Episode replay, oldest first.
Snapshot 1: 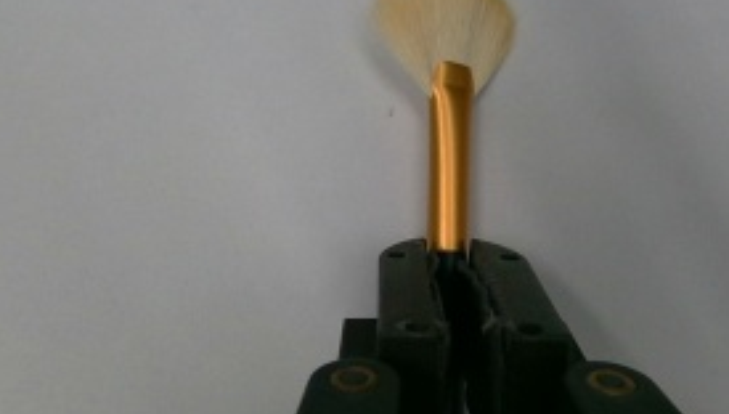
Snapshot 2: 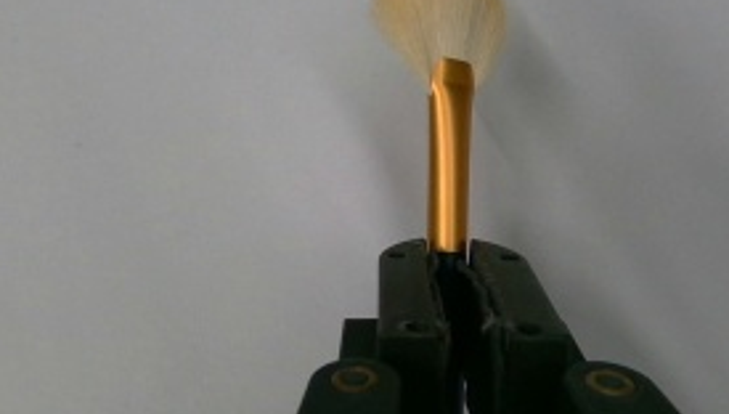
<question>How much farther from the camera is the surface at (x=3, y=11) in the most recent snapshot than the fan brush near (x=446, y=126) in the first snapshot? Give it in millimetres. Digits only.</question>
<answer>52</answer>
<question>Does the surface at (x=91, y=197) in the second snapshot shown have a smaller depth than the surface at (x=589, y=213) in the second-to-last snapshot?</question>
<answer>no</answer>
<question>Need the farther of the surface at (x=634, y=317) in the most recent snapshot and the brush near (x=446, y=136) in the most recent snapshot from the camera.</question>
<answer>surface at (x=634, y=317) in the most recent snapshot</answer>
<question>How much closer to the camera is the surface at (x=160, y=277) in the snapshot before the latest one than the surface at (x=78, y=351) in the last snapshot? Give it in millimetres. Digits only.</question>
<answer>26</answer>
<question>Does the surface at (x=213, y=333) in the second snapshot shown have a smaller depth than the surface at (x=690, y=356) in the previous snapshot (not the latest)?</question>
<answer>no</answer>
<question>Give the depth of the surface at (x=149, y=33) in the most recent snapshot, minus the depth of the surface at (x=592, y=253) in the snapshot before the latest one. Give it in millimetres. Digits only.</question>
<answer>46</answer>
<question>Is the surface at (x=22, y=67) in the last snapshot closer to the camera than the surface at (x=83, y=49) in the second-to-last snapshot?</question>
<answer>no</answer>
